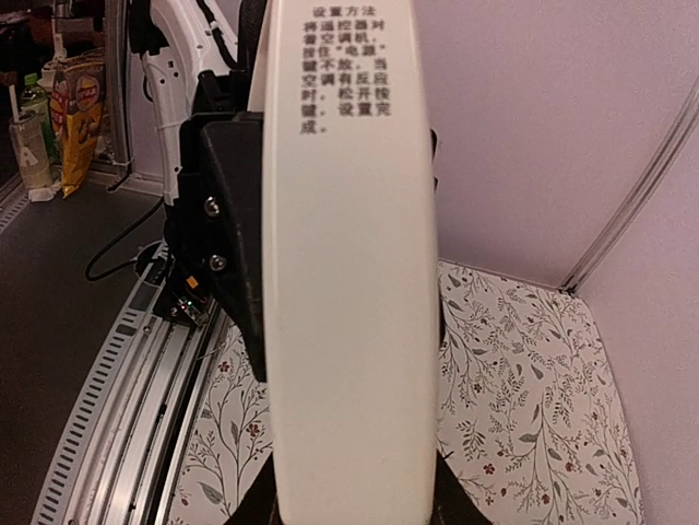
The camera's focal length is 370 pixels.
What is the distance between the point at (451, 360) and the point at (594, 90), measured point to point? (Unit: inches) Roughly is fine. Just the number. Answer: 20
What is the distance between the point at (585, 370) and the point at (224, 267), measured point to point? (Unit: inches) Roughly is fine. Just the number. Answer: 28
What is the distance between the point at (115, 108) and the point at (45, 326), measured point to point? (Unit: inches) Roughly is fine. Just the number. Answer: 16
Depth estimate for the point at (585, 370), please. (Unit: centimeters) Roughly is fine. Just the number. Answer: 58
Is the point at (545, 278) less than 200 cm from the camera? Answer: Yes.
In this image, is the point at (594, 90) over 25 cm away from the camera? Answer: Yes.
